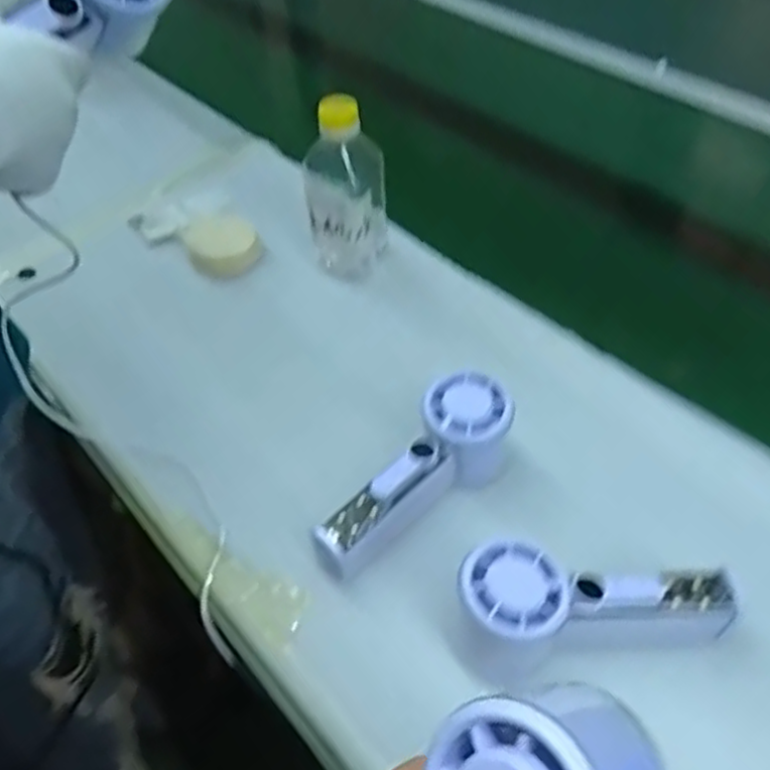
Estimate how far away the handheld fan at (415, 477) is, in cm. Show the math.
Edge pixels: (499, 382), (339, 578)
Actual size ≈ 15.7 cm
Size in pixels = sqrt((499 - 339)^2 + (578 - 382)^2) = 253 px
Focal length ≈ 720 px
Distance = focal length * actual size / size in pixels = 720 * 15.7 / 253 = 44.7 cm
